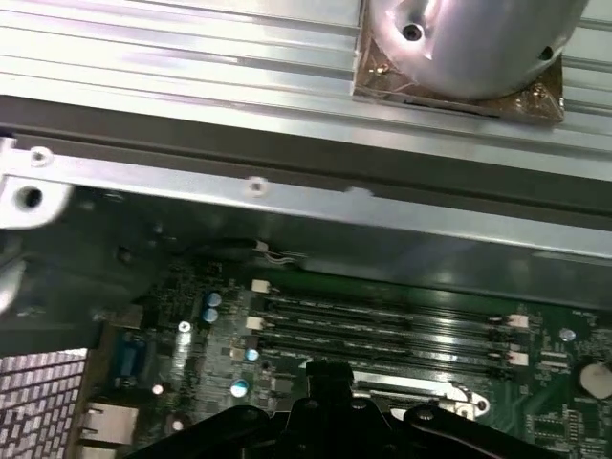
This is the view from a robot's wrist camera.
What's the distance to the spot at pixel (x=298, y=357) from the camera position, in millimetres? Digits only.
222
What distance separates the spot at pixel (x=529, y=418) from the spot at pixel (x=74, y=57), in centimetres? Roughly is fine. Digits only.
39
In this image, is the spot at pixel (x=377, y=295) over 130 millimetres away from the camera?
Yes
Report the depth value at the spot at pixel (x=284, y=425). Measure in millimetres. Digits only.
110
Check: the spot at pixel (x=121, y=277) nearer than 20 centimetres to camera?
Yes
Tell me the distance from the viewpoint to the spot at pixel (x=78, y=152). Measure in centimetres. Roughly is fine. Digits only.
9
